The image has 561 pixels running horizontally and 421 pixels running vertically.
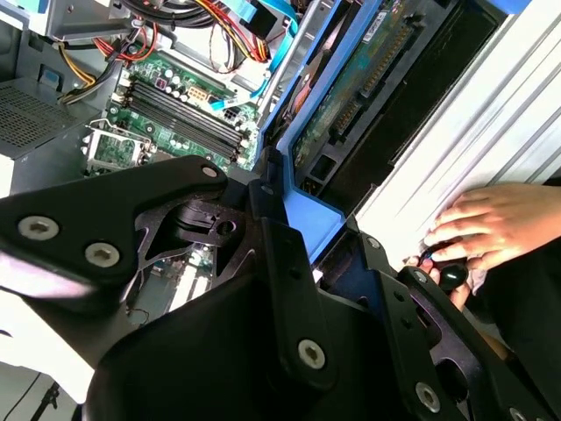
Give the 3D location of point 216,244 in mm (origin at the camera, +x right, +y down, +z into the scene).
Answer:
(-21, 11, 113)

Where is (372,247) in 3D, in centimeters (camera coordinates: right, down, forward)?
(3.3, 1.4, 12.5)

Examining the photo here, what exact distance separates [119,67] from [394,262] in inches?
17.18

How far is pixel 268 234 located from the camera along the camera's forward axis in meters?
0.092

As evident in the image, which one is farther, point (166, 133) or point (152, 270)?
point (152, 270)

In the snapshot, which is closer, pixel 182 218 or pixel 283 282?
pixel 283 282

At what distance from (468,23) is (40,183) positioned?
376mm

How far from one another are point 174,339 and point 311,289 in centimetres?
3.3

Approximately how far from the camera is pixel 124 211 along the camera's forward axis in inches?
3.07

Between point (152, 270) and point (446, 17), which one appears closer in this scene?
point (446, 17)

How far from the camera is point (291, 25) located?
0.283 meters

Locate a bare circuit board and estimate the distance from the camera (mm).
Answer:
[351,96], 124 mm

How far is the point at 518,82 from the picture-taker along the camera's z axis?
384mm

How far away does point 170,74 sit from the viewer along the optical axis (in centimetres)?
36.6

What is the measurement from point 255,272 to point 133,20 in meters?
0.325

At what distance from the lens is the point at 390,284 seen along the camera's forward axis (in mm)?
101

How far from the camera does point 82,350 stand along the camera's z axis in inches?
2.39

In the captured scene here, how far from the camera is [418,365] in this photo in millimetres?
77
